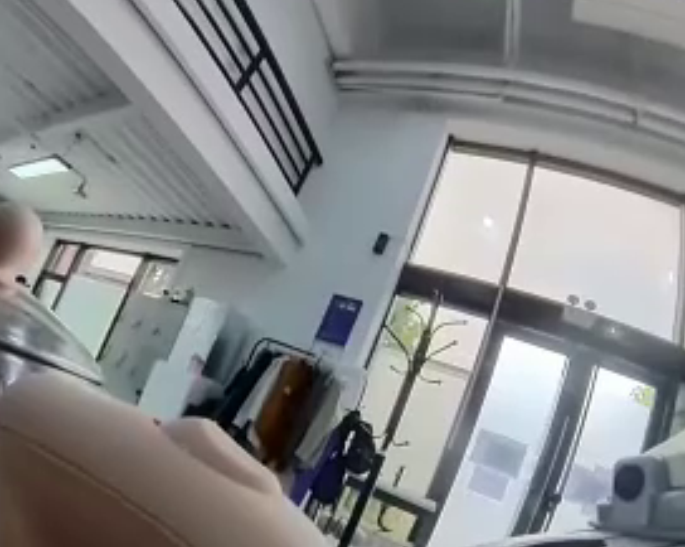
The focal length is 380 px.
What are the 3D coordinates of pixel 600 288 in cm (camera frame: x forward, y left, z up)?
(348.7, -249.1, -1.5)

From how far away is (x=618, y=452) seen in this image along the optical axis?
274.3 cm

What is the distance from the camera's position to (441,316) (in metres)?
3.620

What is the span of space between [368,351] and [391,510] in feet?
4.581

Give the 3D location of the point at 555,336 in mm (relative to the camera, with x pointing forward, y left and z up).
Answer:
(3322, -1953, -478)

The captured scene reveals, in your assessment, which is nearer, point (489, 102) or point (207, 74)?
point (207, 74)

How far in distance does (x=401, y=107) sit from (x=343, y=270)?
2.333m

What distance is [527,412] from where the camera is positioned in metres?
3.066

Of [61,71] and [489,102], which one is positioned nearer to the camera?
[61,71]

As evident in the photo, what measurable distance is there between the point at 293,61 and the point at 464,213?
2324 mm

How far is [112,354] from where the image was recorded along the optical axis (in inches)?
129.88

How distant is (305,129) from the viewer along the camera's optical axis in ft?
13.578

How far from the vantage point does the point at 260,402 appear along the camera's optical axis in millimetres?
2770

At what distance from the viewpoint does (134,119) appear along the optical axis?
9.782ft

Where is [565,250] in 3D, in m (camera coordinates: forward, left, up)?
(3.745, -2.219, 0.320)

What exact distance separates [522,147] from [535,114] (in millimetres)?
392

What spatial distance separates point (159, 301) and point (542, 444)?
3776 millimetres

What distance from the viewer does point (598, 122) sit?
3.943 meters

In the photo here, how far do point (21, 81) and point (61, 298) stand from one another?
347.5 centimetres

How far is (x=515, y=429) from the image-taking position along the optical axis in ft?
9.876
